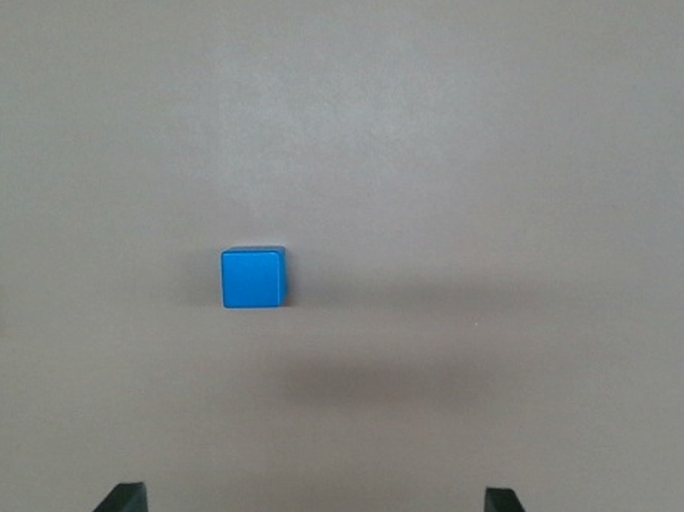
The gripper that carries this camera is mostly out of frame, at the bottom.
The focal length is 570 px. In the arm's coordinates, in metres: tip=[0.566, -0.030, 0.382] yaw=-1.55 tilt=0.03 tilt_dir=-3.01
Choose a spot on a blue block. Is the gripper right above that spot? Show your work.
Blue block: at (251, 270)
Going straight down, the gripper lands at: (341, 294)
Error right in the picture ~ -0.076 m
Error up in the picture ~ 0.029 m
Picture right, in the arm's axes = (cos(yaw), sin(yaw)) = (cos(-1.55), sin(-1.55)) = (0.021, -1.000)
Picture up, in the arm's axes = (-sin(yaw), cos(yaw)) = (1.000, 0.021)
Move = error right * picture right + error up * picture up = -0.076 * (0.021, -1.000) + 0.029 * (1.000, 0.021) = (0.027, 0.077) m
New position = tip + move = (0.566, -0.030) + (0.027, 0.077) = (0.593, 0.047) m
Length of the move = sqrt(0.027**2 + 0.077**2) = 0.082 m
Lined up (within 0.02 m)? 0.082 >= 0.02, so no
